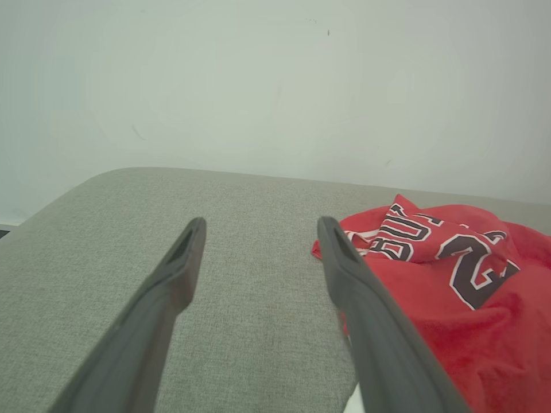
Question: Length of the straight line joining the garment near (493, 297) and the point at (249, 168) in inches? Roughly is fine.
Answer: 21 inches

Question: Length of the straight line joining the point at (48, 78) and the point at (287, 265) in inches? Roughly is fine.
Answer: 26 inches

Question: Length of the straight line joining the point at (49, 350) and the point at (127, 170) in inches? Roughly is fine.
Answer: 14 inches

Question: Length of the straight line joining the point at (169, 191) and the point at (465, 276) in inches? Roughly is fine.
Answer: 14 inches

